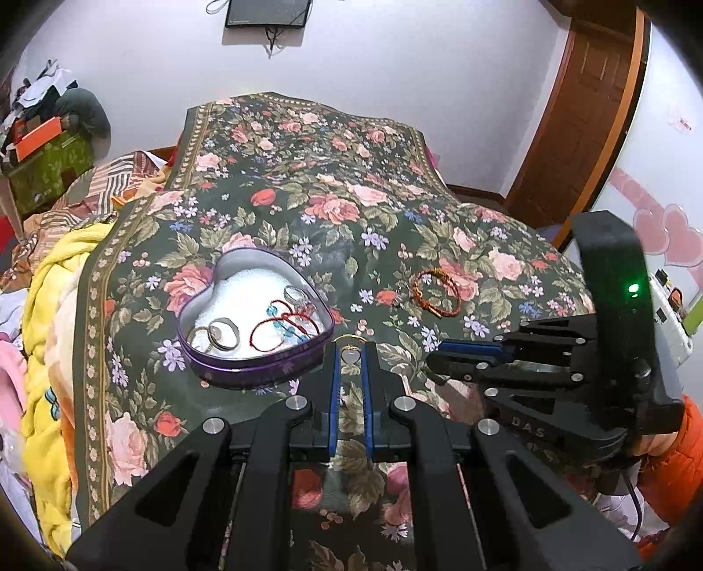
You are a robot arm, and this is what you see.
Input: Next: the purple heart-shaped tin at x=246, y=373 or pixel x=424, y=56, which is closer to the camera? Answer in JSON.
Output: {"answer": "purple heart-shaped tin at x=246, y=373"}
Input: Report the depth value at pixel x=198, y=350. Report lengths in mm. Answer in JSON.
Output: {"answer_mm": 133}
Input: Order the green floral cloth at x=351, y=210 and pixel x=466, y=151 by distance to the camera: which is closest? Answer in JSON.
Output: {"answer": "green floral cloth at x=351, y=210"}
